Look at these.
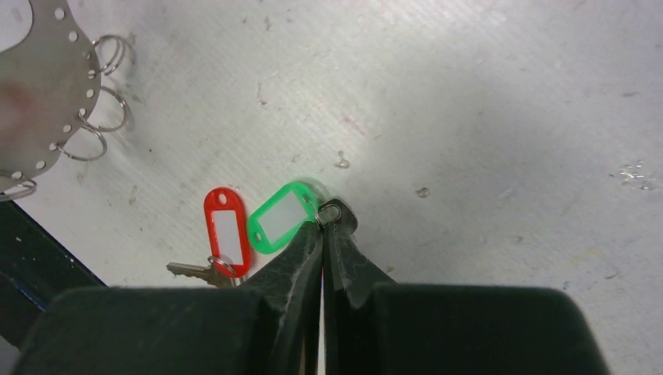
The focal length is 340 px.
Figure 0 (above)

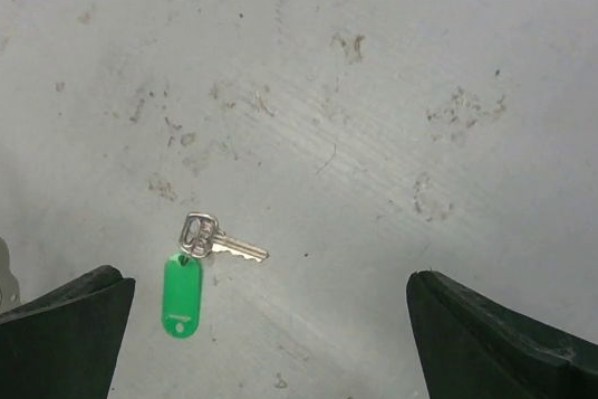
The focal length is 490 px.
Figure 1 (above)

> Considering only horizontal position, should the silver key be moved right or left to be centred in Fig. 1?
right
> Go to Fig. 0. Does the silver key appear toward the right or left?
left
